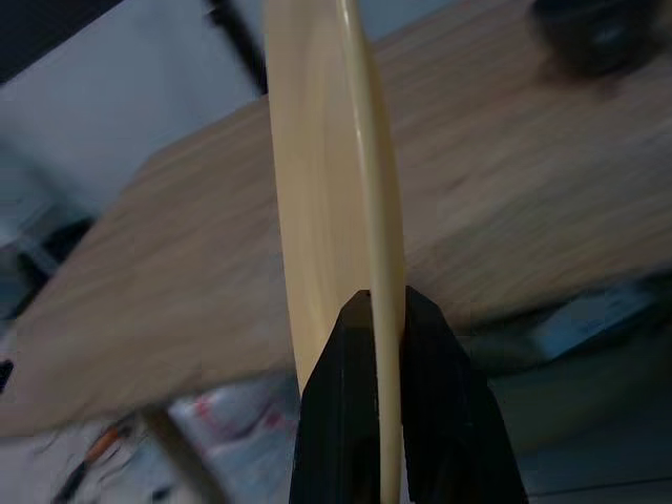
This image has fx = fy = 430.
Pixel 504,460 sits 2.4 in from the camera.
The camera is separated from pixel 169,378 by 10.6 in.
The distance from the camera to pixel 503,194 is 9.5 in.
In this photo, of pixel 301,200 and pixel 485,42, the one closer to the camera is pixel 301,200.
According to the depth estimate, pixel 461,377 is 2.7 in from the camera.
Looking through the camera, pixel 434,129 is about 13.6 in away.
